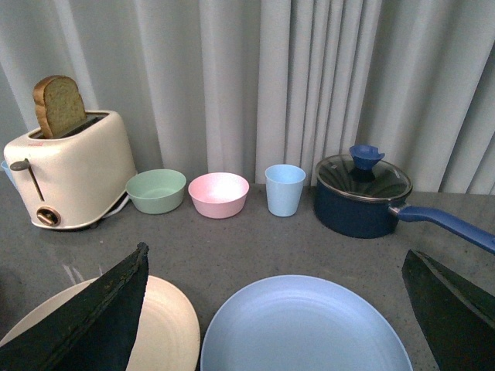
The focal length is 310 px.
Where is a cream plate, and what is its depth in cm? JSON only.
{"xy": [166, 328], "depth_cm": 37.3}
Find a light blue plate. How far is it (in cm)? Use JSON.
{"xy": [305, 328], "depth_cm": 37.9}
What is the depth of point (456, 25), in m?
0.523
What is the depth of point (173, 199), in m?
0.587
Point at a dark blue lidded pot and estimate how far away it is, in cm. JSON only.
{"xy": [363, 194], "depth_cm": 49.9}
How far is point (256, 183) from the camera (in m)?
0.706
